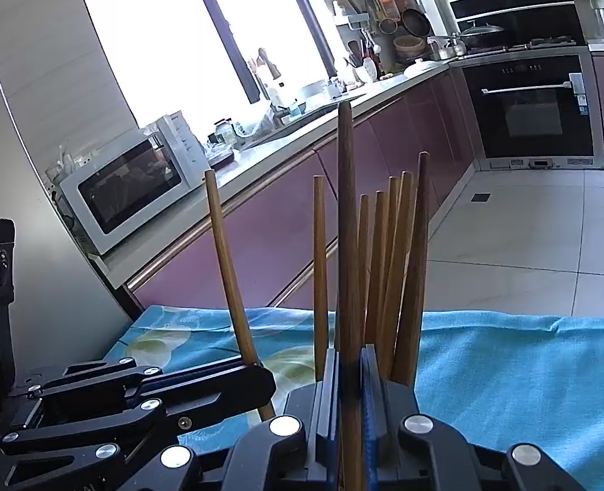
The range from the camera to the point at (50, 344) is 519 mm.
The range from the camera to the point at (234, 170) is 1053 mm.
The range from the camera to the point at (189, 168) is 982 mm.
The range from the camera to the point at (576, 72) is 1318 mm.
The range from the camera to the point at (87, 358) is 570 mm.
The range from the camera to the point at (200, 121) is 1578 mm.
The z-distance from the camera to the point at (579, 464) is 134 mm.
